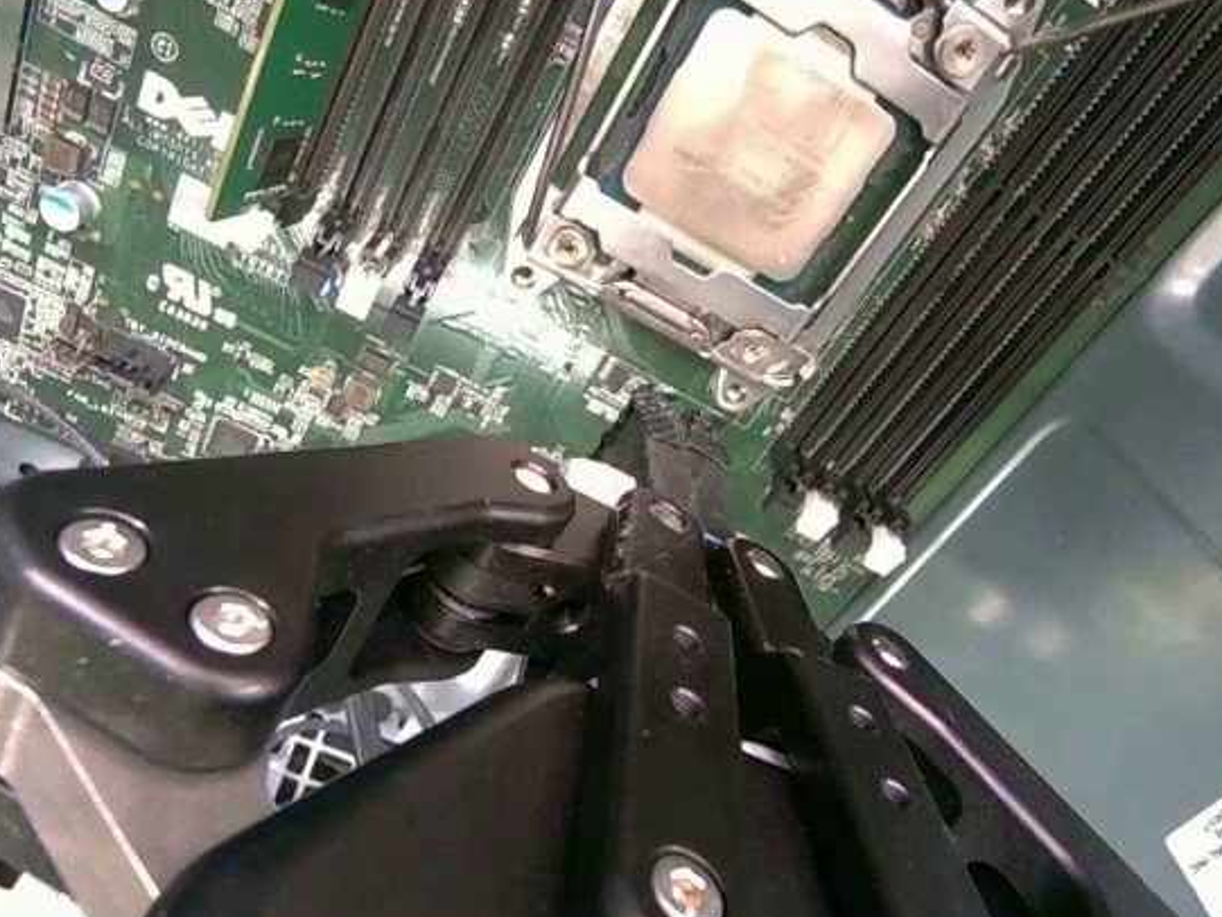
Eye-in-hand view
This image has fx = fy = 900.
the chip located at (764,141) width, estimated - 4.3 cm
